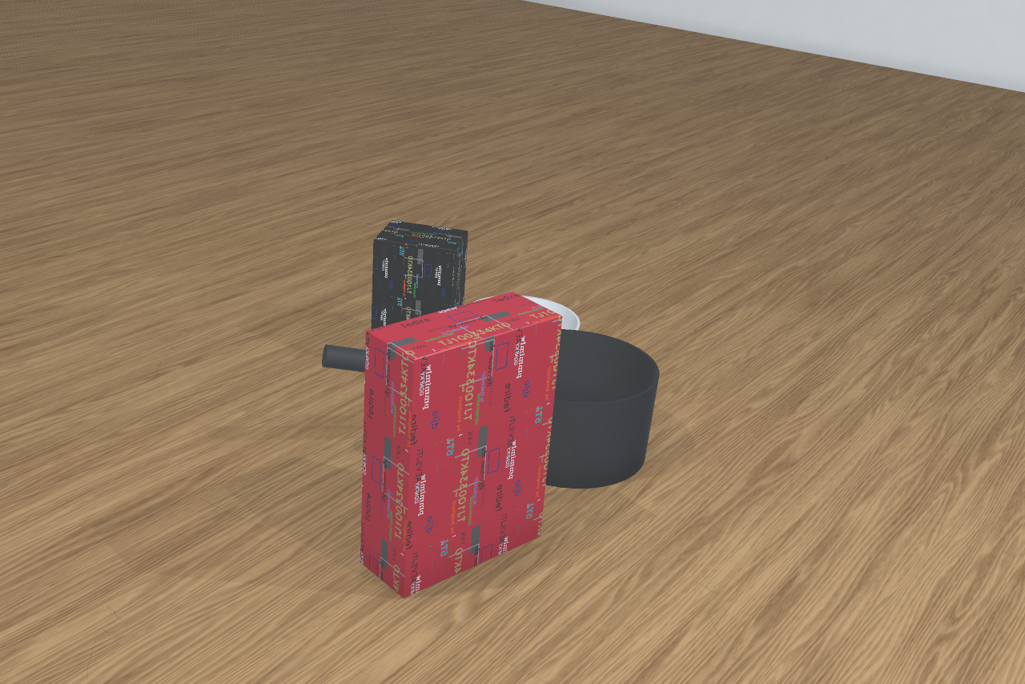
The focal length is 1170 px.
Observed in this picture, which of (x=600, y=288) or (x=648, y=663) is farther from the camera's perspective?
(x=600, y=288)

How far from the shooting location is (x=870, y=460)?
4.052 ft

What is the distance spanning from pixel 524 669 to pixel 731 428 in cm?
47.2

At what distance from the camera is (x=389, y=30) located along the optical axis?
3.293m

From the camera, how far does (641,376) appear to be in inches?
48.04

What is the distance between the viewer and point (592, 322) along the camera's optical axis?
151.6 centimetres

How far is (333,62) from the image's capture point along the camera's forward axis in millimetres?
2848

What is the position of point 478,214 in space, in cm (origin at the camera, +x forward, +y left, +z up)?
(188.1, 5.5, 20.5)

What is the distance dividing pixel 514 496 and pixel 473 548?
0.184 ft

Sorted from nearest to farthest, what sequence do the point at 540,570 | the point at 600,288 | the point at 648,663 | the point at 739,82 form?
the point at 648,663, the point at 540,570, the point at 600,288, the point at 739,82

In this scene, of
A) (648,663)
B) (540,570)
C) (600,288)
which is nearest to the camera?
(648,663)

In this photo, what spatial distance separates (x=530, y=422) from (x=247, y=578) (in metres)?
0.269

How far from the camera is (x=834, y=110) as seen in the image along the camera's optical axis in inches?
109.59

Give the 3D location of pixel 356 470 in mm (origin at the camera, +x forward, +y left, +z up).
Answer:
(1141, 152, -125)

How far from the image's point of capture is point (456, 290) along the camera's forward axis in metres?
1.292

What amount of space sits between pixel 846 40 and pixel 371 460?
2.849m

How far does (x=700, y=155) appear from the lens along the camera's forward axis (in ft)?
7.584

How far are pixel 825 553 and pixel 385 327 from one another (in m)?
0.462

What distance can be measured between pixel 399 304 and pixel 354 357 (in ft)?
0.623

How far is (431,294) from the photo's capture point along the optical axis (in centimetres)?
127.1

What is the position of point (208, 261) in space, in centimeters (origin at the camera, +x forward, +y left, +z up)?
(160.9, 41.8, 11.1)

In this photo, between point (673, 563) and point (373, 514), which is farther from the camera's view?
point (673, 563)

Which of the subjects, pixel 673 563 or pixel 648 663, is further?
pixel 673 563
